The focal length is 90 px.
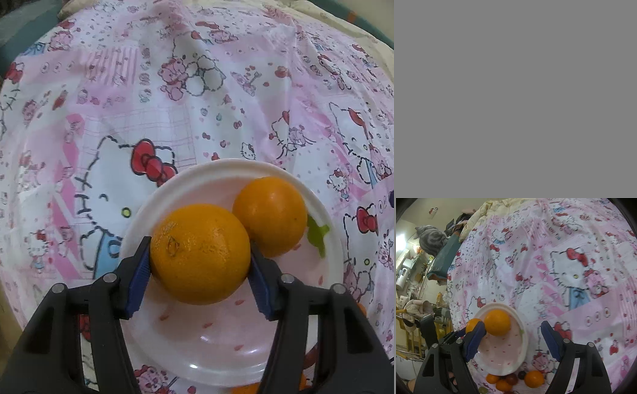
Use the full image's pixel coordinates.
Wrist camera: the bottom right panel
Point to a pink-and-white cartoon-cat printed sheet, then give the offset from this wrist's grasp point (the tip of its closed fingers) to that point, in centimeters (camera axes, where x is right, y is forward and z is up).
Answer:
(546,261), offset (7.8, 6.7, 12.3)

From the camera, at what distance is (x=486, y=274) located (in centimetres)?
32.1

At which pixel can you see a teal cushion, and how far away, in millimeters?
[446, 255], 420 millimeters

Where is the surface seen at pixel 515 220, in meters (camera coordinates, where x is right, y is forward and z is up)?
(0.012, 0.320, 0.364)

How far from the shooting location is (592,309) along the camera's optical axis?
0.403 feet

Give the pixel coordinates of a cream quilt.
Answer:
(487, 214)

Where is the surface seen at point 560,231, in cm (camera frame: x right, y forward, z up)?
(12.8, 17.9, 18.2)

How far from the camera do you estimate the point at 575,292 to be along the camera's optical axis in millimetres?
141

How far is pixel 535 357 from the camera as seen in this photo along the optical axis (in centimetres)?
16.1

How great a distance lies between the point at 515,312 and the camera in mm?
205

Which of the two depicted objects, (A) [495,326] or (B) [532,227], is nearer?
(A) [495,326]

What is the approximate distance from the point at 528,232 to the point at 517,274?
0.143 metres

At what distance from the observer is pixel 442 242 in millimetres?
397

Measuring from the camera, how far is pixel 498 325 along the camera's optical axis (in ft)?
0.637

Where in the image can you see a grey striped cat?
[431, 240]

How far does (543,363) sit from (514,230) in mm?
424

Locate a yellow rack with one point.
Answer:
[408, 333]

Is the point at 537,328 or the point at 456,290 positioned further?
the point at 456,290

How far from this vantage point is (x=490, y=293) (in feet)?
0.943

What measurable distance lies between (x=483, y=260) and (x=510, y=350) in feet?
1.149

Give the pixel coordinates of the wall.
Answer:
[446,211]

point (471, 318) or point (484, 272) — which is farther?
point (484, 272)

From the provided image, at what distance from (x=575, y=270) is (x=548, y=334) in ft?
0.459
